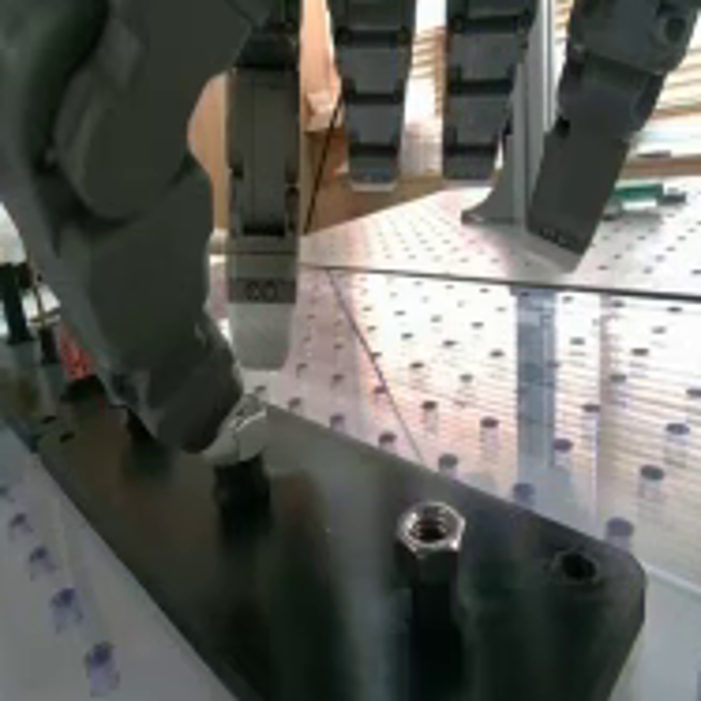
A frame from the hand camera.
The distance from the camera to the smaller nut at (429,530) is 4.0 inches.
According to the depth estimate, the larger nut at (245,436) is 5.5 inches from the camera.
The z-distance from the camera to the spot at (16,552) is 5.7 inches.
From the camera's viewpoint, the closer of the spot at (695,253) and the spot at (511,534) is the spot at (511,534).
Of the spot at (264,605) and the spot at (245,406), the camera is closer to the spot at (264,605).
